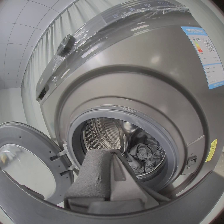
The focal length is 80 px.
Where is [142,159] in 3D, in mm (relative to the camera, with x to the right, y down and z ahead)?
(162, 246, 344)

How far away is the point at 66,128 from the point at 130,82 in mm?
228

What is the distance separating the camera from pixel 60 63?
14.3 cm

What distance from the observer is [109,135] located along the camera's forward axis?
491 mm

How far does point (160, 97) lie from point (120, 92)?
6.6 cm

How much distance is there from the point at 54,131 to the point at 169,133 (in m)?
0.352

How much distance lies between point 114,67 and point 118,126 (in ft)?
1.238

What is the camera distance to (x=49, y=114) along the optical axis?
0.231m

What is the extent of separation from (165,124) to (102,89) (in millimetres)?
127

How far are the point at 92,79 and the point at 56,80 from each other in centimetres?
12.4

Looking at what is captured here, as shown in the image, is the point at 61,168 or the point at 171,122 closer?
the point at 171,122

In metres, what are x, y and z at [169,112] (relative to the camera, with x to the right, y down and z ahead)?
(0.092, 0.000, 0.104)

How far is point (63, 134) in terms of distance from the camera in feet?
0.758

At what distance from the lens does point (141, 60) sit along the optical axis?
96 mm

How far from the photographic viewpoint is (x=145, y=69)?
0.322 feet

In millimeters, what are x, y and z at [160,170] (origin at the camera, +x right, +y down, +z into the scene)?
(152, 178, 172)

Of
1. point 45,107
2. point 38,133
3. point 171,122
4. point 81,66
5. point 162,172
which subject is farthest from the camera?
point 45,107

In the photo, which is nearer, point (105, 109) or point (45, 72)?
point (105, 109)

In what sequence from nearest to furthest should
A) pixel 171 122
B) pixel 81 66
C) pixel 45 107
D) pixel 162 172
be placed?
pixel 171 122, pixel 81 66, pixel 162 172, pixel 45 107

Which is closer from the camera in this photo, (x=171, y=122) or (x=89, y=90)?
(x=171, y=122)

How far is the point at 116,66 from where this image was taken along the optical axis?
112 millimetres

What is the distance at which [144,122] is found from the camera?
0.120 m

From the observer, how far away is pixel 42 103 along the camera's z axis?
9.70 inches
